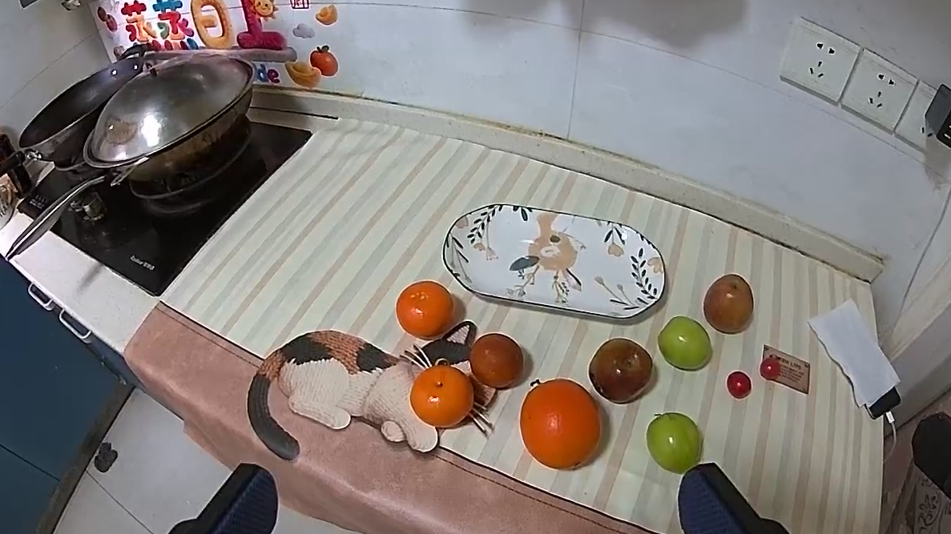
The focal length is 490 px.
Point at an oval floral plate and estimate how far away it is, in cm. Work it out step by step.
Location: (522, 254)
Edge pixels: (445, 241), (664, 278)
Size in pixels = √((664 − 445)² + (278 − 241)²) = 222 px
Real size ≈ 28.0 cm
Distance = focal length × real size ÷ size in pixels = 490 × 28.0 ÷ 222 = 61.8 cm
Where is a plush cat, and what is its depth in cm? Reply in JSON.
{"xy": [336, 378], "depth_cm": 53.3}
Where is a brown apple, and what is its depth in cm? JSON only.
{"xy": [727, 302], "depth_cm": 52.6}
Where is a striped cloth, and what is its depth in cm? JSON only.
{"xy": [349, 222], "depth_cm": 67.3}
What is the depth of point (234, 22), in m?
0.733
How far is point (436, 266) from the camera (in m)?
0.625
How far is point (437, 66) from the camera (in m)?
0.689
